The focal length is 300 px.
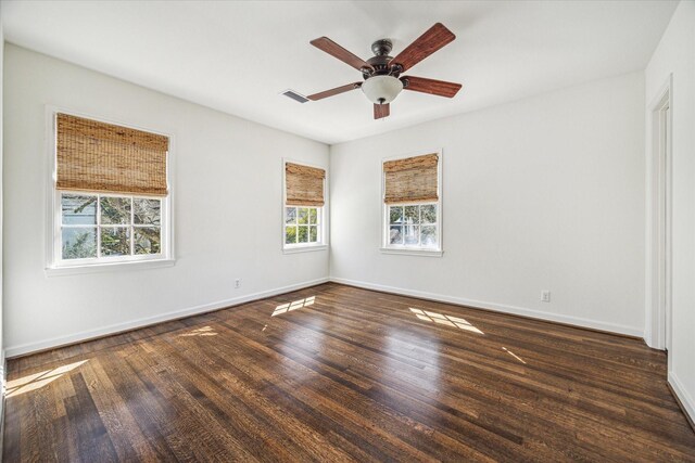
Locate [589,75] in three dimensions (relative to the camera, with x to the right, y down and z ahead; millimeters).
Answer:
(2538, -1643, 3160)

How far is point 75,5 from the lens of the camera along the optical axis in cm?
216

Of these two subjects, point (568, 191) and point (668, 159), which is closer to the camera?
point (668, 159)

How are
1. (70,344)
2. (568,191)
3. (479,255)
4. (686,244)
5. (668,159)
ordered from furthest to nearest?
(479,255)
(568,191)
(70,344)
(668,159)
(686,244)

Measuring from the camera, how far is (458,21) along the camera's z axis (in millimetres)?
2320

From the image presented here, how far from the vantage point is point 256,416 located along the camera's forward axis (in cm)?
189

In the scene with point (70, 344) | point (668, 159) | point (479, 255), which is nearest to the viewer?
point (668, 159)

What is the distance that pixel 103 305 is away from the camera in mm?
3139

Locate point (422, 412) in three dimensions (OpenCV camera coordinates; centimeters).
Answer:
(48, 115, 191)

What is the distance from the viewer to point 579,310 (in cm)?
340

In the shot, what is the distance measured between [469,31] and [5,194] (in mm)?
4156

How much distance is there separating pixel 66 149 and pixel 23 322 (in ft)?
5.36

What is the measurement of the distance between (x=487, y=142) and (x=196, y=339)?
424 centimetres

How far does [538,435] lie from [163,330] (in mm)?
3542

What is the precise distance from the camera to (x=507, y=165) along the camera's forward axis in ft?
12.7

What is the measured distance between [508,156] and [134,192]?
4.49 metres

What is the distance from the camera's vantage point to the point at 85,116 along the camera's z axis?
118 inches

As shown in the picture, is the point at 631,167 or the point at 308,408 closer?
the point at 308,408

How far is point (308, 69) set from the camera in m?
3.03

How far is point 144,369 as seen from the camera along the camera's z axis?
2.48m

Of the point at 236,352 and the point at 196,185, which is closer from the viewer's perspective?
the point at 236,352

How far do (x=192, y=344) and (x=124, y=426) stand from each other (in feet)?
3.93

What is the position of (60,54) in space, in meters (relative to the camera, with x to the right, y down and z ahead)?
(-2.65, -1.63, 2.78)
